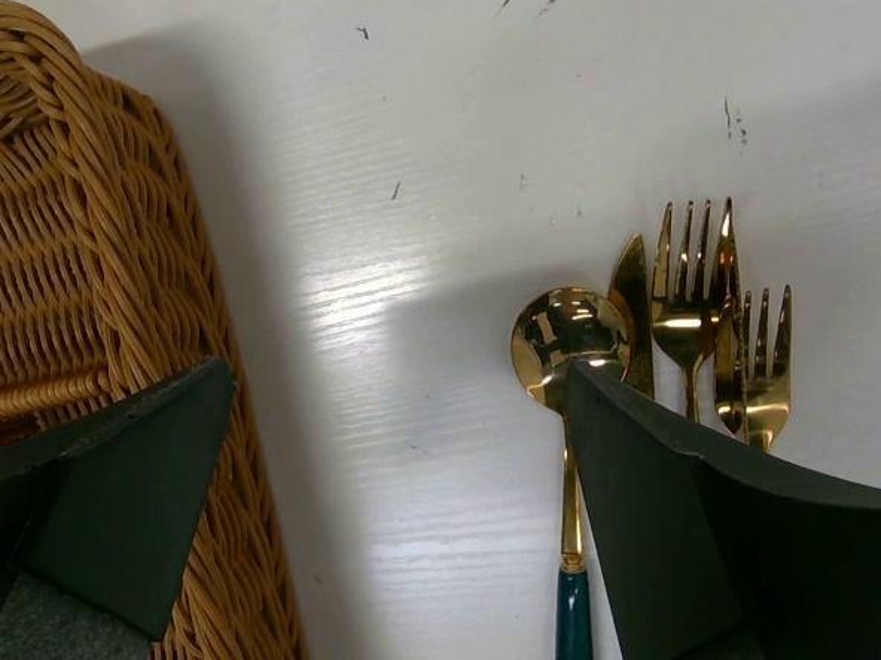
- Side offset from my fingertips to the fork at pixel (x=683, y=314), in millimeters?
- right by 95 millimeters
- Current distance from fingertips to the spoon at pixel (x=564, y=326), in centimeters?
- roughly 6.1 centimeters
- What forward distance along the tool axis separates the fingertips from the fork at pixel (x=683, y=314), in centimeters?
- roughly 4.1 centimeters
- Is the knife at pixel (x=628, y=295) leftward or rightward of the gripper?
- right
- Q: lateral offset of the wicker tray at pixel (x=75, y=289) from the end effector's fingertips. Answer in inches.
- left by 5.5 inches
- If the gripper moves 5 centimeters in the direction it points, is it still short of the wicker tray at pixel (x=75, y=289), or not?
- yep
